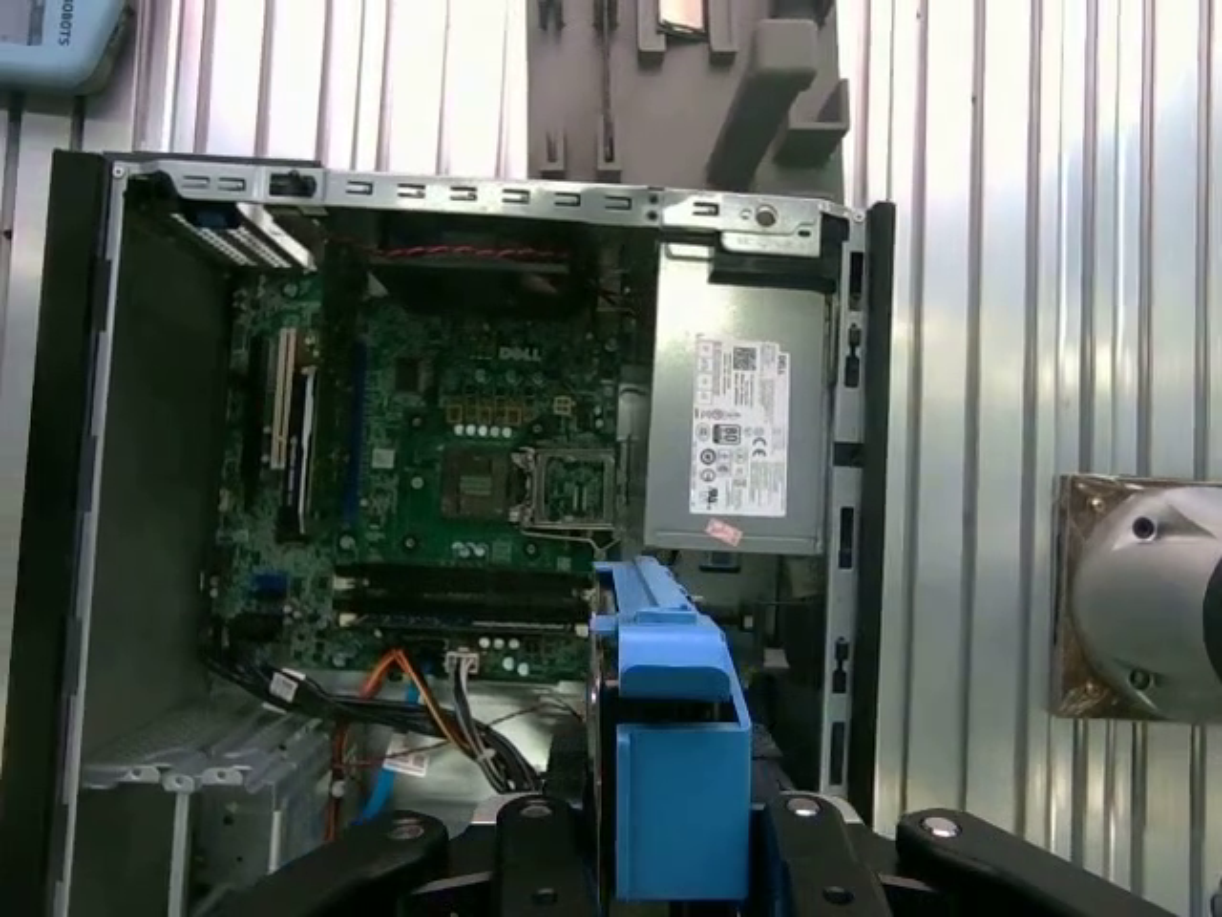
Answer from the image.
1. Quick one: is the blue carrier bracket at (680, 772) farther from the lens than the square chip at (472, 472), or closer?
Closer.
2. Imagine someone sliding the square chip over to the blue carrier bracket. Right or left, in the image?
Right.
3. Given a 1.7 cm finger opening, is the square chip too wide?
Yes.
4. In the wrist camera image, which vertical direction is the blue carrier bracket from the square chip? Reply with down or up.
Down.
